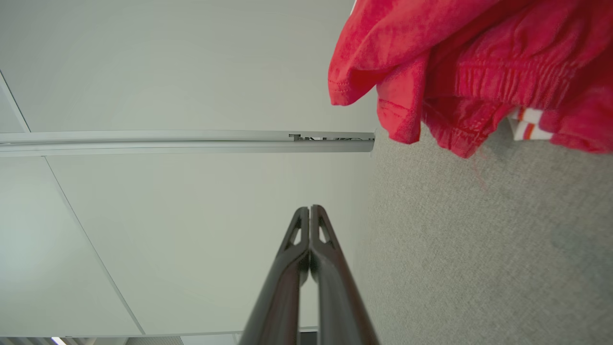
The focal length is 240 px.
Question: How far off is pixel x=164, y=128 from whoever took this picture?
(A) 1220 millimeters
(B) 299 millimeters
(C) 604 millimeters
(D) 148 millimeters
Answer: (C) 604 millimeters

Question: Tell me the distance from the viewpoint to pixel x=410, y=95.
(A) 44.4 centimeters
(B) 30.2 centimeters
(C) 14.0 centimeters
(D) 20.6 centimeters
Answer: (C) 14.0 centimeters

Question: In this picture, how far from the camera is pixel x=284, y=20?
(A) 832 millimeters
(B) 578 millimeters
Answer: (B) 578 millimeters

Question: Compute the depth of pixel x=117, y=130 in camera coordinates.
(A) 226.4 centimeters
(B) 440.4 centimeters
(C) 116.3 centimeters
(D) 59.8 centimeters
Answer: (D) 59.8 centimeters

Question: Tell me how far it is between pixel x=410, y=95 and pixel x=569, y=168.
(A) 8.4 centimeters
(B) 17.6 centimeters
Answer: (A) 8.4 centimeters

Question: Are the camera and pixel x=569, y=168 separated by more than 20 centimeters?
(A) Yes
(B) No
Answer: (B) No

